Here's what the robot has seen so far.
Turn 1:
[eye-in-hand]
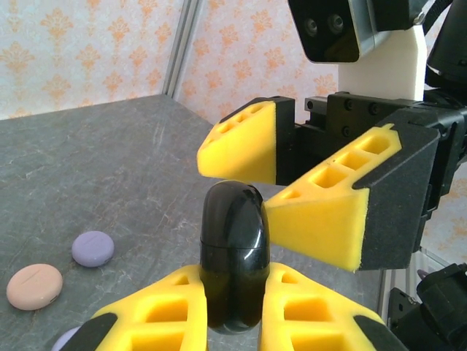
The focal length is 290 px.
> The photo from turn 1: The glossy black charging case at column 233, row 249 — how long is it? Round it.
4 centimetres
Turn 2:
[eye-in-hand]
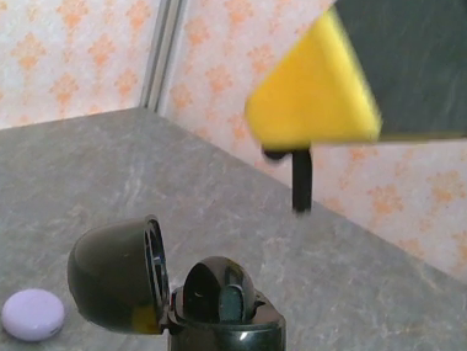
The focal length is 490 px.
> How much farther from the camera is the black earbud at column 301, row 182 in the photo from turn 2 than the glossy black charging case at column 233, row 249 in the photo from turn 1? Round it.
8 centimetres
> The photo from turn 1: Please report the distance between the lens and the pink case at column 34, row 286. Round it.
30 centimetres
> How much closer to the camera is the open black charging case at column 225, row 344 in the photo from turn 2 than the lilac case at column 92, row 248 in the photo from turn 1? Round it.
28 centimetres
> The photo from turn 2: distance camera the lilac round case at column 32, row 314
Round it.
39 centimetres
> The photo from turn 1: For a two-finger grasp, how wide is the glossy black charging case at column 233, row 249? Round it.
2 centimetres
